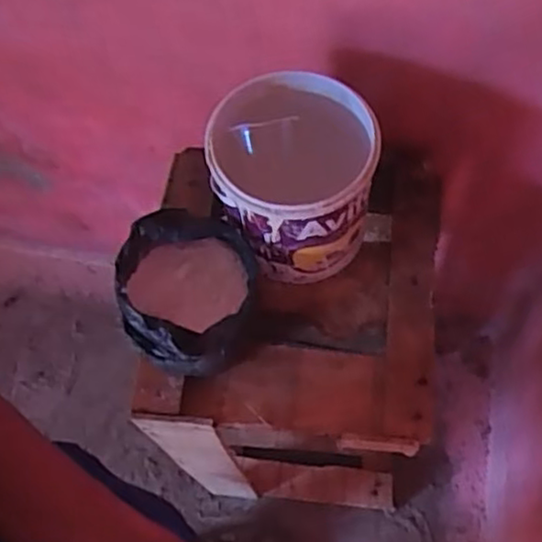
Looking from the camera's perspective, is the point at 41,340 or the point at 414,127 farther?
the point at 41,340

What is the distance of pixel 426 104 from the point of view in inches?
34.62

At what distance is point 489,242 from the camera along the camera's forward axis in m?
1.148

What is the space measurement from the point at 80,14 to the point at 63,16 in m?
0.024

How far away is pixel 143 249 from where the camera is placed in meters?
0.805

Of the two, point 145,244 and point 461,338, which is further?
point 461,338

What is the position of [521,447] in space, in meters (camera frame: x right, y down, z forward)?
(0.441, 0.309, 1.195)

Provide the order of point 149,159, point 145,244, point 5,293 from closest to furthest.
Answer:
1. point 145,244
2. point 149,159
3. point 5,293

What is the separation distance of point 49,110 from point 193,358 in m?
0.538

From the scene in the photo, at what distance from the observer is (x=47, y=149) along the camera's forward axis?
3.908 ft

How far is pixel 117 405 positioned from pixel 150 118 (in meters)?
0.644

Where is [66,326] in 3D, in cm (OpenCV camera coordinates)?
(-43.1, 11.6, 150.6)

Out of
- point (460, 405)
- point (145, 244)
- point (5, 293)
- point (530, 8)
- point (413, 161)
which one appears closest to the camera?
point (530, 8)

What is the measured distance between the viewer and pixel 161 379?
0.809 metres

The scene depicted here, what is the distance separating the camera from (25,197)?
1.367 m

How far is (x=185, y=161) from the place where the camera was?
94.2 cm

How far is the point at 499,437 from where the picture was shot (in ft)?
4.296

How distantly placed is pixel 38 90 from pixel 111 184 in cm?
25.6

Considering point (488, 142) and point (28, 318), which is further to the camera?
point (28, 318)

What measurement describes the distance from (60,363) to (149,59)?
0.788 metres

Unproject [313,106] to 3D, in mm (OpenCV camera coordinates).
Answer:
(49, -188, 778)

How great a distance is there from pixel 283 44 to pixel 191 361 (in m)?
0.393

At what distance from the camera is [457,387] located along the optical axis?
1431 millimetres
